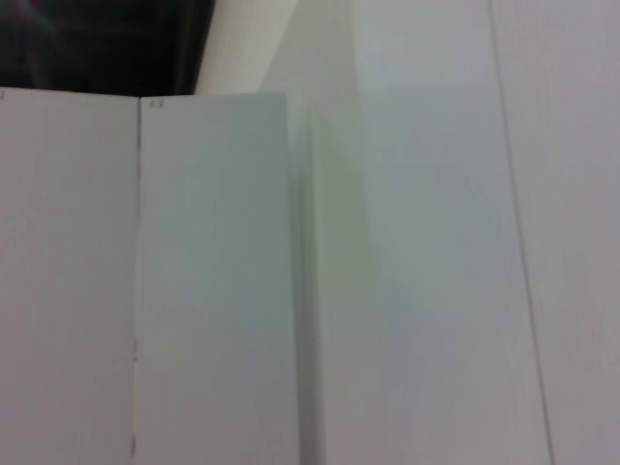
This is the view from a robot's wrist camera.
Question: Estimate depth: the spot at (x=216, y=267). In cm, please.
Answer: About 107.3 centimetres from the camera.

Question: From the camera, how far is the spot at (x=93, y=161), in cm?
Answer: The camera is 108.5 centimetres from the spot at (x=93, y=161).

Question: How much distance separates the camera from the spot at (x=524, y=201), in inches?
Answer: 21.4 inches or so.

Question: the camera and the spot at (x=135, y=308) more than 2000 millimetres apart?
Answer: no

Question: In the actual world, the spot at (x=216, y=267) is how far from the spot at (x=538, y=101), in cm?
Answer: ~69.0 centimetres

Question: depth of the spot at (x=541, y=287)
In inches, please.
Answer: Roughly 20.8 inches from the viewpoint.

